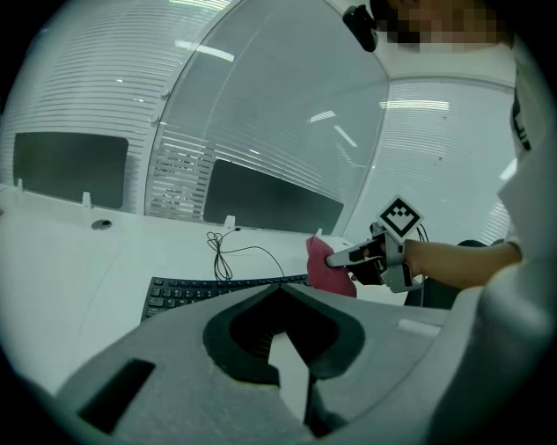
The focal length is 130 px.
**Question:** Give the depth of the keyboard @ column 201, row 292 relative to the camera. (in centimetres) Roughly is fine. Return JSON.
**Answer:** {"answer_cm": 20}

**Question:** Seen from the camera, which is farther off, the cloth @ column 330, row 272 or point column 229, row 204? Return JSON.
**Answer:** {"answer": "point column 229, row 204"}

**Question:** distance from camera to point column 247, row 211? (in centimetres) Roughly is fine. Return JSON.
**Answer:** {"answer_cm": 54}

